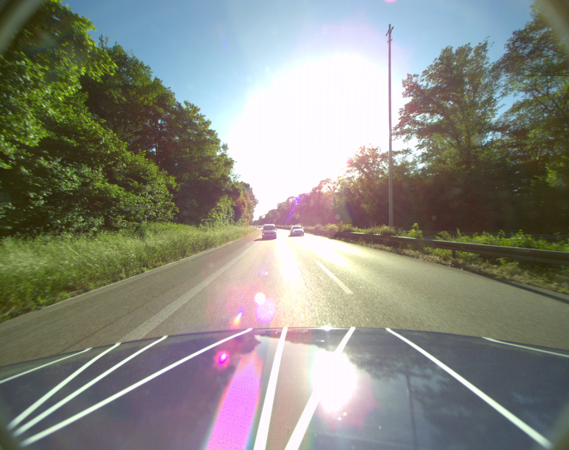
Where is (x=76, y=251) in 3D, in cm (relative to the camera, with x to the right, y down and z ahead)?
(-643, 73, 616)

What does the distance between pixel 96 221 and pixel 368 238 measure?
15.8 meters

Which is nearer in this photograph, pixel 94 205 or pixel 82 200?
pixel 82 200

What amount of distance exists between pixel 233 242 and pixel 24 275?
16.4 meters

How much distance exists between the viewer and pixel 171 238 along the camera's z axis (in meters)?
12.0

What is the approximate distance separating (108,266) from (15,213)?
12.0 feet

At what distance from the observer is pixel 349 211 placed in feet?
198

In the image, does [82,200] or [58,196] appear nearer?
[58,196]

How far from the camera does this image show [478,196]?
75.5 ft

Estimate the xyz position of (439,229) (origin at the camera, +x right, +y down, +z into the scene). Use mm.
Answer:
(22466, 262, 29192)

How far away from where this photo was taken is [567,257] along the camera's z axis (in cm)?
517

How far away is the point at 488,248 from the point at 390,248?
4.68 meters

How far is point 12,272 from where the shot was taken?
4.07 metres

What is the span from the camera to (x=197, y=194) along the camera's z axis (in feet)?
78.7

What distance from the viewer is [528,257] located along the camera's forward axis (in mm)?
6021

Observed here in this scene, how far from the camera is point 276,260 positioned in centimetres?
944

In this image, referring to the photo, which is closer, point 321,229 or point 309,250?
point 309,250

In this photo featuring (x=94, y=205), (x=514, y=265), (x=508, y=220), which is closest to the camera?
(x=514, y=265)

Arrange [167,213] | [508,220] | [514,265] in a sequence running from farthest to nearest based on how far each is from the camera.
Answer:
[508,220] > [167,213] > [514,265]

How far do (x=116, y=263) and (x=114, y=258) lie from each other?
19cm

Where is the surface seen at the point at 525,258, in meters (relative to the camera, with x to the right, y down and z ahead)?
(6.01, 0.79, 5.01)

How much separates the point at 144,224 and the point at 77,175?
4.54 meters

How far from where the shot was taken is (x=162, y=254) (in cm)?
912
